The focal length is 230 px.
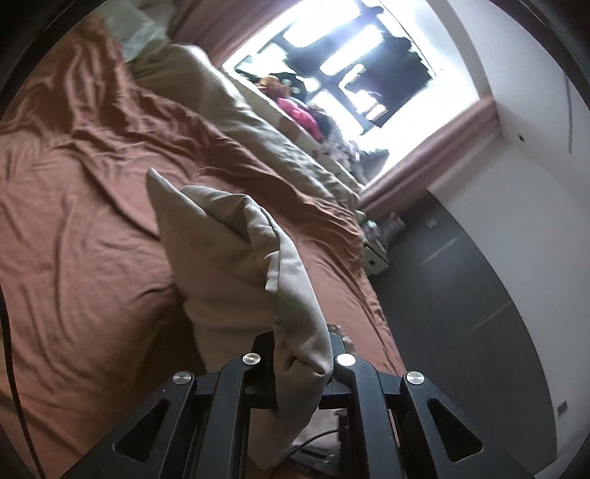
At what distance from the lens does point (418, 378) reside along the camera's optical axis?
0.197 ft

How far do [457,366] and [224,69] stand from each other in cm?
241.6

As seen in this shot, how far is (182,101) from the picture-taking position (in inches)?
24.86

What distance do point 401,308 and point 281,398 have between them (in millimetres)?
1804

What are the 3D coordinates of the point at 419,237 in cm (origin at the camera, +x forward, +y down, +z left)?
(173.4, -15.5, -105.3)

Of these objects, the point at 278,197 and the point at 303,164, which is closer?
the point at 278,197

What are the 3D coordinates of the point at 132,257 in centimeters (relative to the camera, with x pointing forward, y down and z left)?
(29.2, 0.3, 26.0)

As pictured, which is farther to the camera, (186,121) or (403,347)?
(403,347)

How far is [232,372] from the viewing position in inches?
2.72

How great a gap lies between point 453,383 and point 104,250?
5.960 feet

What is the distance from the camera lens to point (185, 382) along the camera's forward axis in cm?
6.0

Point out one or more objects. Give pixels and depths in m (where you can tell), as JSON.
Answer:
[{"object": "dark floor", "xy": [460, 313], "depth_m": 1.262}, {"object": "rust-brown cover", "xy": [74, 228]}, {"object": "bright window", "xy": [353, 62]}]

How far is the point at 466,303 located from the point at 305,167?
4.613ft

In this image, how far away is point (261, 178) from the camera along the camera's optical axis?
2.396 feet

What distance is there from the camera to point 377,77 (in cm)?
136.1

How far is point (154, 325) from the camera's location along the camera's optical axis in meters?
0.26

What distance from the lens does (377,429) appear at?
0.04m

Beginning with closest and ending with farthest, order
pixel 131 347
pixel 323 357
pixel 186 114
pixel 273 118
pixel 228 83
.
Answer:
pixel 323 357, pixel 131 347, pixel 186 114, pixel 228 83, pixel 273 118
